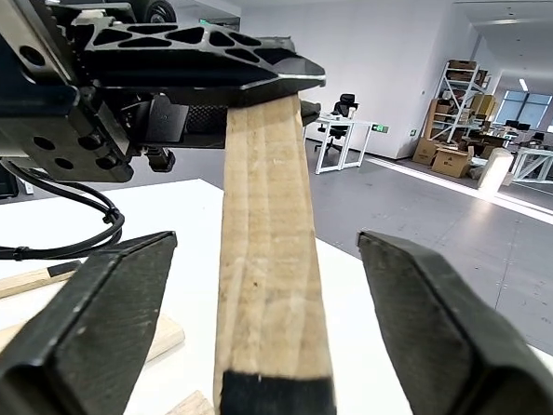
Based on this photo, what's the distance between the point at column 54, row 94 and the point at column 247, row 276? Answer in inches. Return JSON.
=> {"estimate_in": 3.4}
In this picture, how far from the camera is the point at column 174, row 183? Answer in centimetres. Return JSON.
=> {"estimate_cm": 72.6}
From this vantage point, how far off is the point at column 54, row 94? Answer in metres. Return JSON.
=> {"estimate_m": 0.092}
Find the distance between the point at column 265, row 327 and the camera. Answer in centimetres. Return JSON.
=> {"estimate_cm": 7.0}
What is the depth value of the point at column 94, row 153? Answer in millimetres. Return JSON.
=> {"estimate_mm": 107}
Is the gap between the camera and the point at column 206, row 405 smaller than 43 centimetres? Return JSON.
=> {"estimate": true}
